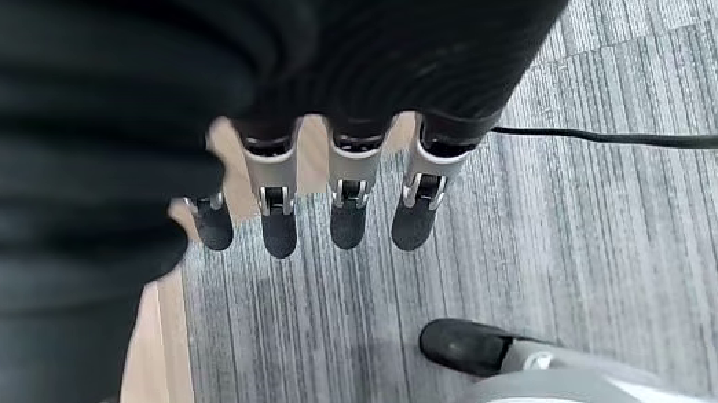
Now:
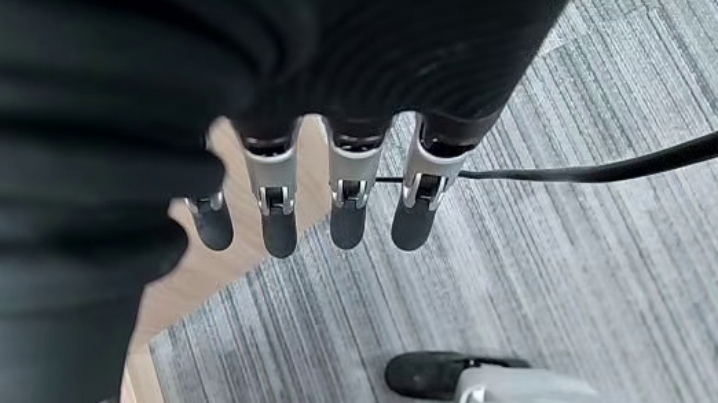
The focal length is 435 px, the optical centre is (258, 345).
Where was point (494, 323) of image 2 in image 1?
[546, 306]
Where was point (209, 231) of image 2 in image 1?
on the gripper
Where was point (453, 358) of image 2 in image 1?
[496, 333]
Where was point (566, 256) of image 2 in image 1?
[639, 251]
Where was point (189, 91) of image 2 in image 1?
on the gripper
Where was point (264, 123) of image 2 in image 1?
on the gripper
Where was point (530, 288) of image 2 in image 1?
[593, 276]
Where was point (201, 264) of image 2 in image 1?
hidden
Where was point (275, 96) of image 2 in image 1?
on the gripper
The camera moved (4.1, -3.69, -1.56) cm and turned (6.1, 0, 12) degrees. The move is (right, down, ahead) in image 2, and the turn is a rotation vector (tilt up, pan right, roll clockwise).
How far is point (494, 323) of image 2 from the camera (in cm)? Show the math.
Match in image 1: (546, 306)
Lens distortion: small
Corrected for the turn = (546, 306) rotated by (-6.1, 0, -12) degrees = (533, 294)
Shift in x = 533 - 494 = 39 px
Pixels from centre = 533 - 258 = 275 px
Depth = (focal length * move right - pixels from centre * move ahead) / shift = (435 * 4.1 - 275 * (-1.56)) / 39 = (1783.5 - (-429)) / 39 = 2212.5 / 39 = 56.7 cm
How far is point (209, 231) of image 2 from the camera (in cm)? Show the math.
Match in image 1: it moves with the camera, so can't triangulate
Depth: about 17.1 cm
